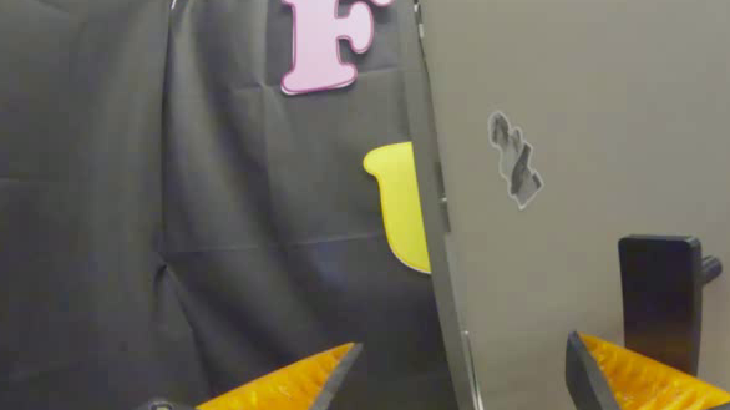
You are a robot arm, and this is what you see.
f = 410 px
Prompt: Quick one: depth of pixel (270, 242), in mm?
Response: That's 930 millimeters.

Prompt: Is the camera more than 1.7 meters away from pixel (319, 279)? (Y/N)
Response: N

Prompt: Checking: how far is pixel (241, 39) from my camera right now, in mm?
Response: Around 979 millimeters.

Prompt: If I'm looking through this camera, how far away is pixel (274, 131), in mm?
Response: It's about 955 millimeters away.

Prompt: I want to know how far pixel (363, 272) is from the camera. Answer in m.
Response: I'd say 0.908 meters.

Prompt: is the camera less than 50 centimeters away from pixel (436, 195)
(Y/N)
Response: Y

